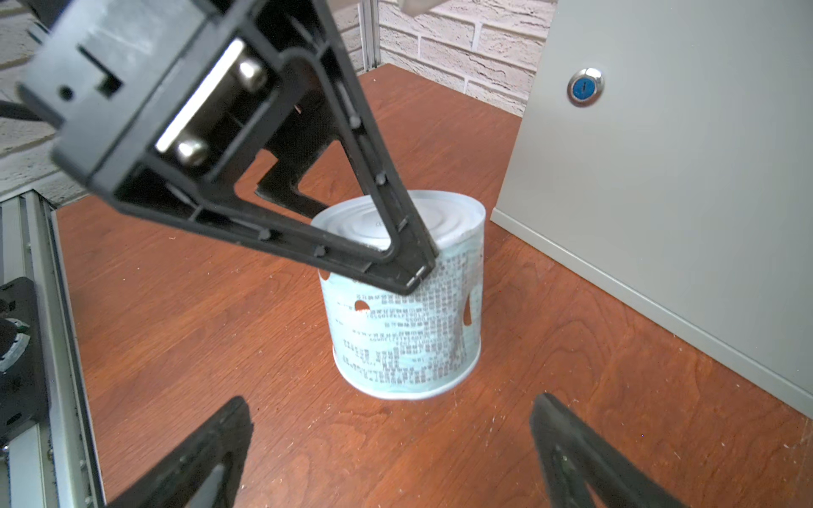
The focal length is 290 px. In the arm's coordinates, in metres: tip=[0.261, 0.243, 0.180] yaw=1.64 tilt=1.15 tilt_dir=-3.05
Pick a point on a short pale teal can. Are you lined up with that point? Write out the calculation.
Short pale teal can: pixel (406, 321)
Going straight down, the gripper lands at: (400, 460)
Gap right in the image ≈ 0.008 m
Gap up in the image ≈ 0.024 m
Image right, in the arm's axes = (cos(yaw), sin(yaw)) = (cos(1.64), sin(1.64)) = (-0.069, 0.998)
Image up, in the arm's axes = (-sin(yaw), cos(yaw)) = (-0.998, -0.069)
Move = gap right × image right + gap up × image up = 0.008 × (-0.069, 0.998) + 0.024 × (-0.998, -0.069) = (-0.025, 0.006) m
Goal = tip + move = (0.261, 0.243) + (-0.025, 0.006) = (0.236, 0.249) m
Distance to move = √((-0.025)² + 0.006²) = 0.026 m
Lined up (within 0.02 m)? 0.026 ≥ 0.02, so no
